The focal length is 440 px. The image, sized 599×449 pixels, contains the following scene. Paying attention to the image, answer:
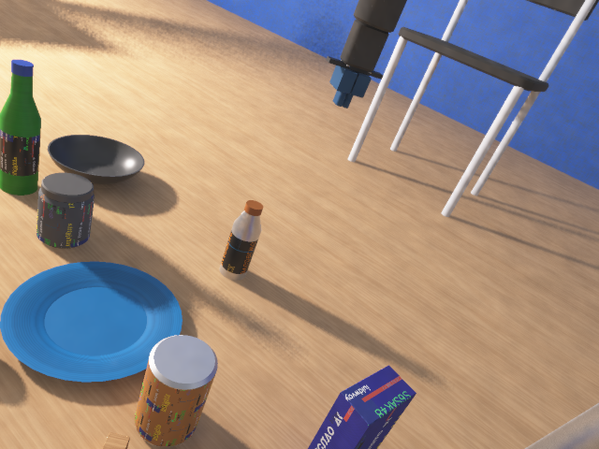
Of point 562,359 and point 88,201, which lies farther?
point 562,359

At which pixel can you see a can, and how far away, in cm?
[175,390], 44.9 cm

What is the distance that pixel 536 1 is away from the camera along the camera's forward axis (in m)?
1.476

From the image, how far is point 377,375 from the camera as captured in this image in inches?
18.77

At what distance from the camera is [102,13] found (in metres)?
2.209

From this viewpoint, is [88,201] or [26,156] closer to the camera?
[88,201]

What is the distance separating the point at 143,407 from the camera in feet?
1.579

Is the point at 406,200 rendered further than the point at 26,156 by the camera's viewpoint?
Yes

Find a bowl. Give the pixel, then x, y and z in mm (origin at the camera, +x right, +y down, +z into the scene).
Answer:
(95,158), at (-452, -146, 976)

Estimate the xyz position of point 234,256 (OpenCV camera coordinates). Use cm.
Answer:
(-11.4, 5.6, 76.8)

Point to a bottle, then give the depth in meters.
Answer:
(20, 134), 0.735 meters

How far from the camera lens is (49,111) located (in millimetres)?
1108

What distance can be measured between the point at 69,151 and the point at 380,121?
65.00 inches

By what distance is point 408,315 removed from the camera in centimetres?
88.4

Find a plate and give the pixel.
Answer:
(89, 321)

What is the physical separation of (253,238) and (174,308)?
6.84 inches

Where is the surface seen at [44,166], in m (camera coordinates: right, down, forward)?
(-0.519, -0.117, 0.895)

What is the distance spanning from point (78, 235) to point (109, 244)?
61 mm

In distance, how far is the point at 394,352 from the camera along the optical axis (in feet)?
2.543

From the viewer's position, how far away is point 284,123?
1.677 m

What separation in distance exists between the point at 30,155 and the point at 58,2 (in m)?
1.769
